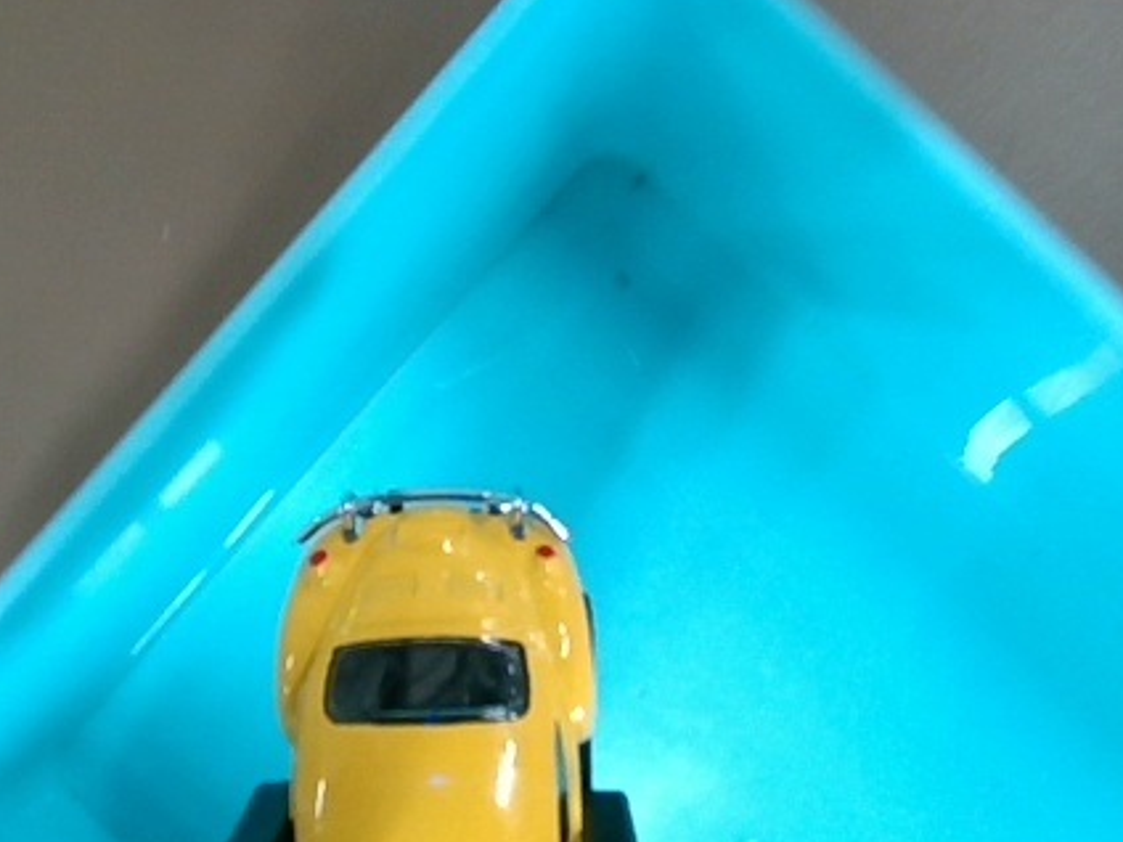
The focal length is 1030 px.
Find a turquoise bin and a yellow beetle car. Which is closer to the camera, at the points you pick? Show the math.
Turquoise bin: at (976, 605), depth ≈ 25.8 cm
Yellow beetle car: at (435, 642), depth ≈ 13.8 cm
Comparison: 13.8 < 25.8
Closer to the camera: yellow beetle car
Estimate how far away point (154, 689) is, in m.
0.266
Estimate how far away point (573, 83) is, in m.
0.206
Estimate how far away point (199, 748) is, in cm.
26.7
